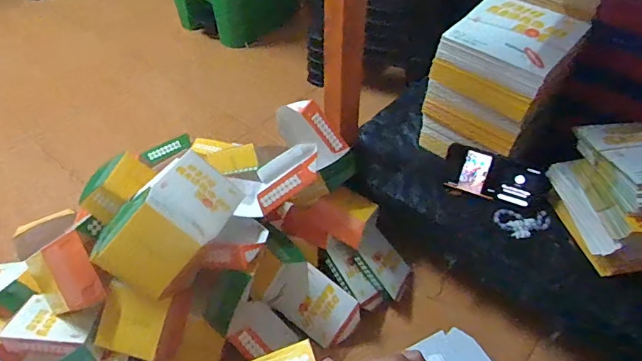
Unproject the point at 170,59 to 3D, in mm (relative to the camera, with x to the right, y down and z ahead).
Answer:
(-503, -405, 1541)

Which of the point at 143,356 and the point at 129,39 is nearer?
the point at 143,356

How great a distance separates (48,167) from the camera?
1083 millimetres

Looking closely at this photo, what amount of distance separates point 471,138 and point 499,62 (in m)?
0.16

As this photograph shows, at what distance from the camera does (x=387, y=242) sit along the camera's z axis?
853 millimetres

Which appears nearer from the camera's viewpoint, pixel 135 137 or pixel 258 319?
pixel 258 319

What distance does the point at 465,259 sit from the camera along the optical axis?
0.79 meters

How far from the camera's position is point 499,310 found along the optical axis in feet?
2.57

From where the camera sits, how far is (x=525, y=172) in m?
0.77

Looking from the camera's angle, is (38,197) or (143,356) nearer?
(143,356)

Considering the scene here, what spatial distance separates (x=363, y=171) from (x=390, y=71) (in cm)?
50.9

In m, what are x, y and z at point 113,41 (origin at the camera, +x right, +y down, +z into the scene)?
(-0.713, -0.478, 1.588)

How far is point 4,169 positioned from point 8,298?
1.527ft

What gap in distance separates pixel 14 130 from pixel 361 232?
95.7 cm

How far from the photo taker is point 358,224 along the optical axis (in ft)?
2.59

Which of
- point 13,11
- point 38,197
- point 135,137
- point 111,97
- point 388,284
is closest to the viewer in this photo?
point 388,284

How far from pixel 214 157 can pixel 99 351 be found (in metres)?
0.38

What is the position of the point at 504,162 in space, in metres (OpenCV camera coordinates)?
(0.308, -0.030, 0.776)

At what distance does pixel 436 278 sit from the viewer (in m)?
0.85

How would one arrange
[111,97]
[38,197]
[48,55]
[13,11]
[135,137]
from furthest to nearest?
1. [13,11]
2. [48,55]
3. [111,97]
4. [135,137]
5. [38,197]

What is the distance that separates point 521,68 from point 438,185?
0.24m

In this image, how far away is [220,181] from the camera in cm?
68.4

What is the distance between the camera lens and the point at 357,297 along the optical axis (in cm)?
78.8
